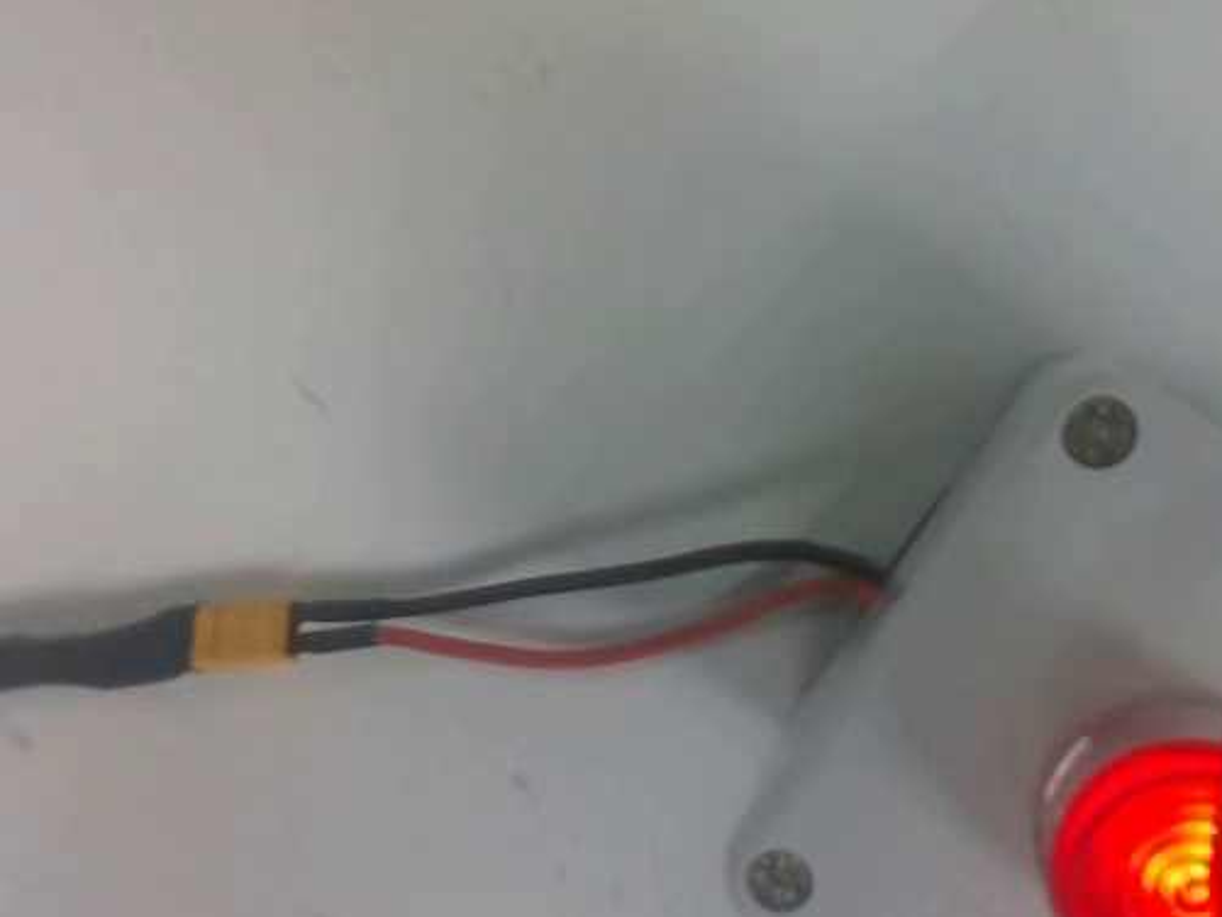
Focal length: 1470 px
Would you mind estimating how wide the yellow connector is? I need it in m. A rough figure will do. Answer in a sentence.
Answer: Width-wise, the yellow connector comes in at 0.01m.
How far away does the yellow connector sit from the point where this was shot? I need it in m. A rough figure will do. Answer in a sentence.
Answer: The distance between the lens and the yellow connector is 0.23m.
